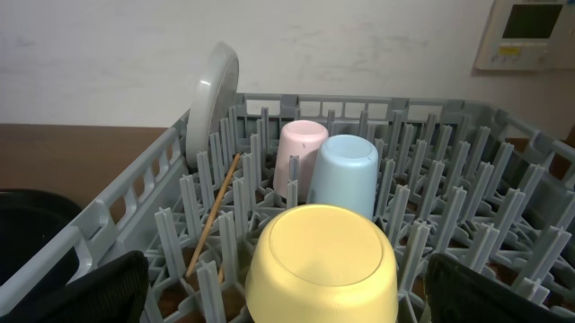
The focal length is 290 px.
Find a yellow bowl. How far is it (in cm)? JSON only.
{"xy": [322, 279], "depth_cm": 18.1}
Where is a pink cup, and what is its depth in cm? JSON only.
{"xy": [304, 135], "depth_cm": 34.2}
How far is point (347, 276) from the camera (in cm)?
18.3
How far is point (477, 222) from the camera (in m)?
0.352
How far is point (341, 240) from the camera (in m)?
0.209
